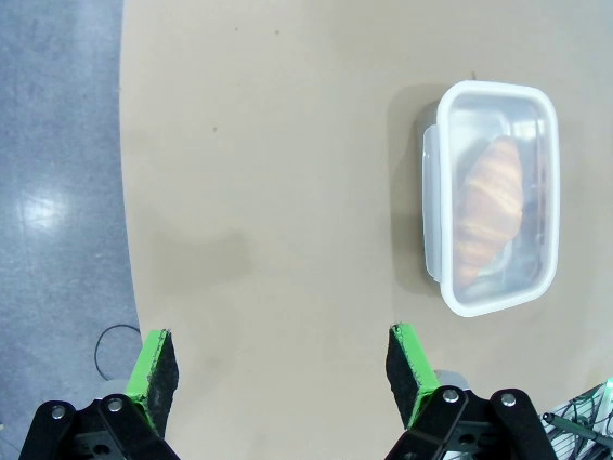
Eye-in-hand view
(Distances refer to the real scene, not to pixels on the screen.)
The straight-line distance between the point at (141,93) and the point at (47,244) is 108 centimetres.
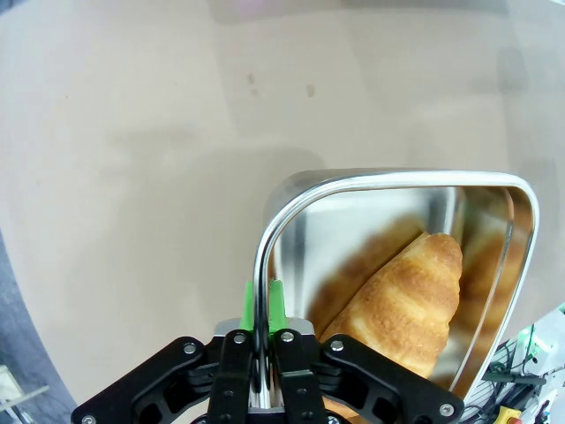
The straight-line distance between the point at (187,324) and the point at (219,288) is 6 centimetres.
